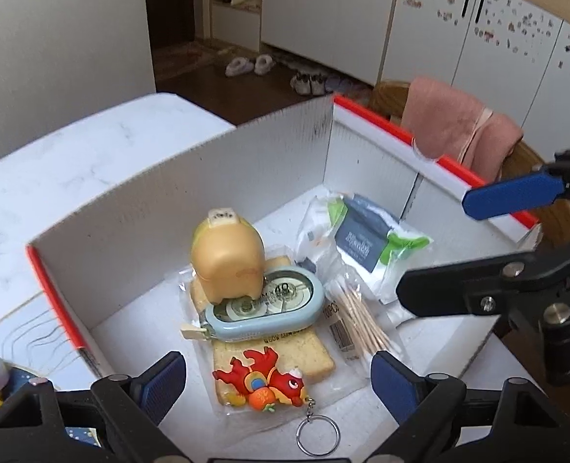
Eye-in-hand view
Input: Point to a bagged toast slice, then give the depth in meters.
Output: (x=283, y=360), 0.23 m
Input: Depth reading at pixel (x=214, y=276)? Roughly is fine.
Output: Approximately 0.22 m
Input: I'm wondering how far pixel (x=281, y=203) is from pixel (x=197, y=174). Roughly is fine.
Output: Approximately 0.12 m
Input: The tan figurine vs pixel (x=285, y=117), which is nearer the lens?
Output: The tan figurine
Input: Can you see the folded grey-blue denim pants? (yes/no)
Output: No
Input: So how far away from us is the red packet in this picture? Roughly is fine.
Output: The camera can't see the red packet from here.
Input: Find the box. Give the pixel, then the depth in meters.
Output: (x=166, y=189), 0.25 m
